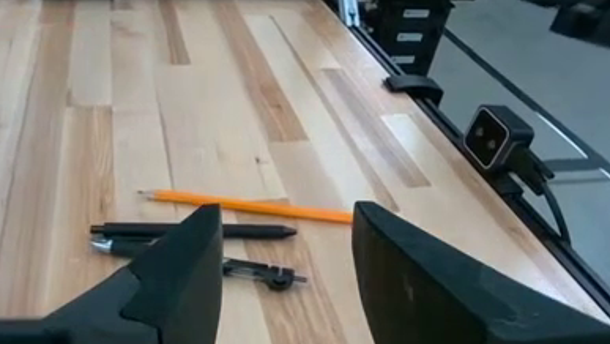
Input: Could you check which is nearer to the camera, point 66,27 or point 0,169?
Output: point 0,169
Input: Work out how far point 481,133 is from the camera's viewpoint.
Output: about 48.0 cm
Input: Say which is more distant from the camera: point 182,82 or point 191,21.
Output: point 191,21
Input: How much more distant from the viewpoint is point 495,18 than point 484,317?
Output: about 315.3 cm
